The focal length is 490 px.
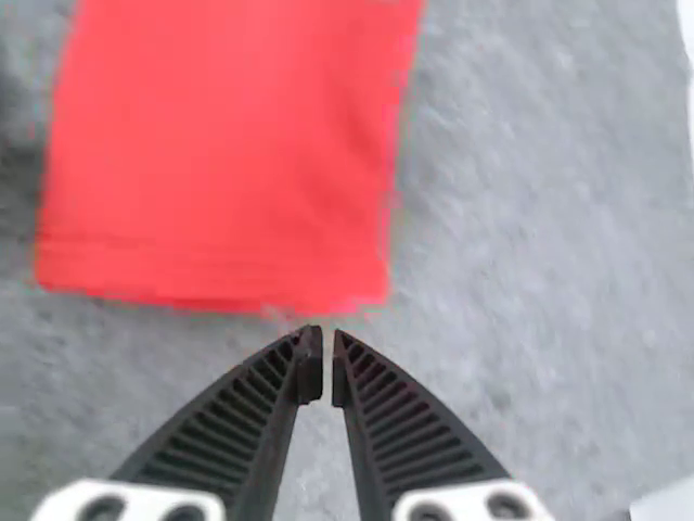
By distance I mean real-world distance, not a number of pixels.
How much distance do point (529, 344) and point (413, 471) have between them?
23.6cm

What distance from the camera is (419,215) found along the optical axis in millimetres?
270

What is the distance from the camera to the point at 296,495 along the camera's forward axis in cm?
24.3

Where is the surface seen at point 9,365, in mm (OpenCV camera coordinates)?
(-140, 42, 196)

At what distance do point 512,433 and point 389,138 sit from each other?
191 mm

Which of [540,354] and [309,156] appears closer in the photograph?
[309,156]

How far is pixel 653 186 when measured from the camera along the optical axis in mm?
341

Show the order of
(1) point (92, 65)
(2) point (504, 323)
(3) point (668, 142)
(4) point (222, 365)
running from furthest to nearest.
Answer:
(3) point (668, 142), (2) point (504, 323), (4) point (222, 365), (1) point (92, 65)

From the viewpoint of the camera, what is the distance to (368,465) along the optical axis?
8.8 centimetres

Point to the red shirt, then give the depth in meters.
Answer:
(228, 141), 0.204 meters

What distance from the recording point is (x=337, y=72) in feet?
0.72

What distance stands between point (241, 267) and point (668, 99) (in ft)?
1.07

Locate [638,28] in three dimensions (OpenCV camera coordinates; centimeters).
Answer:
(19.3, -15.9, 33.6)

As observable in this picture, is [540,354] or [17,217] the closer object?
[17,217]

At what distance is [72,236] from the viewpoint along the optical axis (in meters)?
0.18

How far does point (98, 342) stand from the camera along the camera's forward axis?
20.8 centimetres

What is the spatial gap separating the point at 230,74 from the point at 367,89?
60mm

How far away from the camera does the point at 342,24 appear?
0.22m
